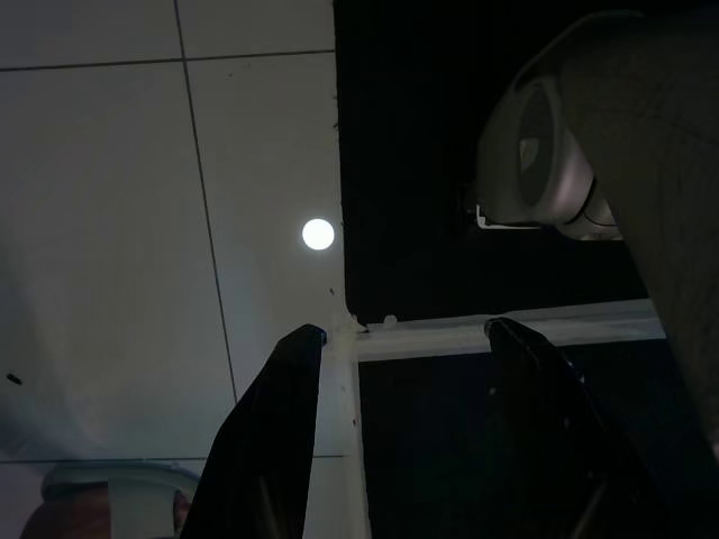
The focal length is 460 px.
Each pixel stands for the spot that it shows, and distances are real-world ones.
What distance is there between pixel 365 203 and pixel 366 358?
0.23 meters

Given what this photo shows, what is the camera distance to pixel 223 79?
0.58m

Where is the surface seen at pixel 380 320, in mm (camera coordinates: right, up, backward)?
(20, -76, -671)

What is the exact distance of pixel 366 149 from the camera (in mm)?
603

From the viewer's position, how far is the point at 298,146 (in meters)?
0.60

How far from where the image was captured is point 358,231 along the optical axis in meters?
0.64

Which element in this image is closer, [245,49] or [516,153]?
[516,153]

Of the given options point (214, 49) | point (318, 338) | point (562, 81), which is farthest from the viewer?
point (214, 49)

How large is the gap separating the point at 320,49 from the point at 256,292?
0.34 m

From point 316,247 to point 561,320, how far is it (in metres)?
0.37

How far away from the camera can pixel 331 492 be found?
2.528 feet

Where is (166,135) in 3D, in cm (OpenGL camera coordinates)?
(-26.4, 17.7, -59.9)

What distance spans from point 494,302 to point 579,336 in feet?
0.43

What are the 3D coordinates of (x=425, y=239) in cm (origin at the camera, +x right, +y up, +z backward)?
(8.1, 4.1, -63.5)

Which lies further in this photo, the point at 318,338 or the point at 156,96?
the point at 156,96

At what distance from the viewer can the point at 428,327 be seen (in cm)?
67.5

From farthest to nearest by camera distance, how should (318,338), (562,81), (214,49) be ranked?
(214,49) > (562,81) > (318,338)

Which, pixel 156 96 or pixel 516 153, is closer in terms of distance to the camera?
pixel 516 153

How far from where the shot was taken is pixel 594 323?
654 mm

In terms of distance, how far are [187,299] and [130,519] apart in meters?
0.37

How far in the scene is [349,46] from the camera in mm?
568

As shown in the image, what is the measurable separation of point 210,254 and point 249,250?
0.06m

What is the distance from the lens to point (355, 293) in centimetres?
66.0
